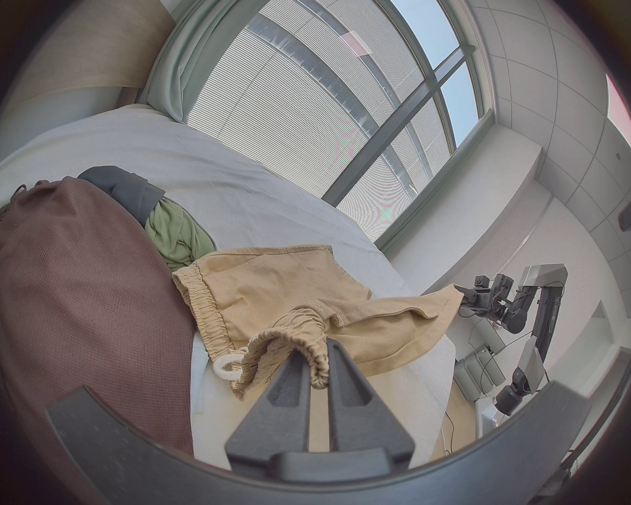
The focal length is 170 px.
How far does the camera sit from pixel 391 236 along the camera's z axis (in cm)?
204.2

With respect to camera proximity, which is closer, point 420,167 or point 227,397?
point 227,397

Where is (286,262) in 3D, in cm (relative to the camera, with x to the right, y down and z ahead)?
(-6.2, 2.0, 36.4)

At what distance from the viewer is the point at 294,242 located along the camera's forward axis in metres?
0.486

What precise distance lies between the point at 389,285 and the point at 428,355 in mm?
395

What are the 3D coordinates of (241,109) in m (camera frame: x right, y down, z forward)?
(-0.450, -0.870, 0.791)

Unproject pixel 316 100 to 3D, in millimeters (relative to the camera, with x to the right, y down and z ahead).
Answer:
(9, -1057, 933)

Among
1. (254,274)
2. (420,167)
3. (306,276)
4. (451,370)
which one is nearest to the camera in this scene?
(254,274)

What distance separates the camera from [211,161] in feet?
1.639

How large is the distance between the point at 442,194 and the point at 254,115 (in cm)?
216.1

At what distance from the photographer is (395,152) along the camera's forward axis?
139.0cm

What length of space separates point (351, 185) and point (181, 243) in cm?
148.9

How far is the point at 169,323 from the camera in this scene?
129mm

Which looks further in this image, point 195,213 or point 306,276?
point 306,276

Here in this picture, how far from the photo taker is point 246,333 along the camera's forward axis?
0.599 ft

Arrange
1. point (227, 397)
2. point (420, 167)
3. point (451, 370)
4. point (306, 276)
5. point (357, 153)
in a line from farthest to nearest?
point (420, 167)
point (357, 153)
point (451, 370)
point (306, 276)
point (227, 397)

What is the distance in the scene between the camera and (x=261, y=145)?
1018 millimetres

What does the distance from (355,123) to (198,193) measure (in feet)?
4.484

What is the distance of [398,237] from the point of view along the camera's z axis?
6.734 ft

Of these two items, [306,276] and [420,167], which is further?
[420,167]

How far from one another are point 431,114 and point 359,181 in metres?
1.116

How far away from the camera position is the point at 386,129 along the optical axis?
1204mm

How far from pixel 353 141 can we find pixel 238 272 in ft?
4.893
